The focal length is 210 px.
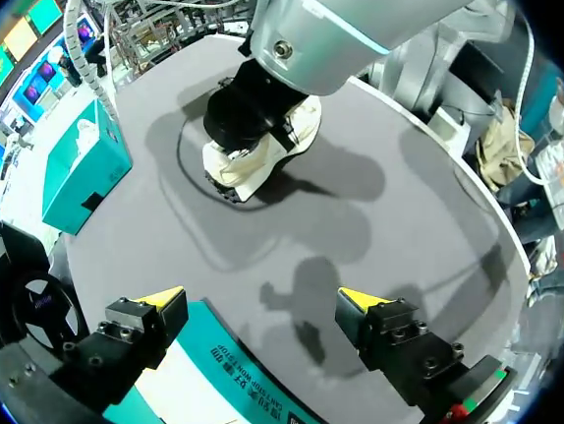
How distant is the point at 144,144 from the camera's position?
1.534 ft

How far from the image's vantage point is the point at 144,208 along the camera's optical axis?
39.2cm

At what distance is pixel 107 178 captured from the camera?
0.39 meters

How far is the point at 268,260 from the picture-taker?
0.34m

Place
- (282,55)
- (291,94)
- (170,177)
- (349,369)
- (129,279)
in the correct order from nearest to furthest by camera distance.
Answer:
(282,55)
(291,94)
(349,369)
(129,279)
(170,177)

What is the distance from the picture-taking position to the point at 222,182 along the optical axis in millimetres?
326

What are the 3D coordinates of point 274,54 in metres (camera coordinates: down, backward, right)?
(-0.118, -0.124, -0.004)

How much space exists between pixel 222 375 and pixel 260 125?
0.28 m

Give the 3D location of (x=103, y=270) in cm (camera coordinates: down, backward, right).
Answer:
(13.7, -34.6, -42.4)

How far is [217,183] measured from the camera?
1.102ft

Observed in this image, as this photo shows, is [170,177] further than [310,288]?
Yes

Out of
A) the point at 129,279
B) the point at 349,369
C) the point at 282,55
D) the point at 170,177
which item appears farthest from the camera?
the point at 170,177

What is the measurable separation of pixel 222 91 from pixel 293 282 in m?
0.28

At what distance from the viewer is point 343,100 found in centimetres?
45.7

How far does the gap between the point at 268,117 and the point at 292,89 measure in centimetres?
4.0

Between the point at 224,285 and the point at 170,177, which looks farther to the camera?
the point at 170,177

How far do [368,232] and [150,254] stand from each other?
41.7 cm

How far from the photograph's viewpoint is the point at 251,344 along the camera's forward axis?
0.28 m

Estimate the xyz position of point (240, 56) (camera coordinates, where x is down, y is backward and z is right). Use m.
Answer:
(-0.568, -0.594, -0.143)

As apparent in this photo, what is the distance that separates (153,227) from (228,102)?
0.32m

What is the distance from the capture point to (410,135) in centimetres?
40.9

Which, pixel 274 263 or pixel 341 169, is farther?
pixel 341 169

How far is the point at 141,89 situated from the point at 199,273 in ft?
2.66
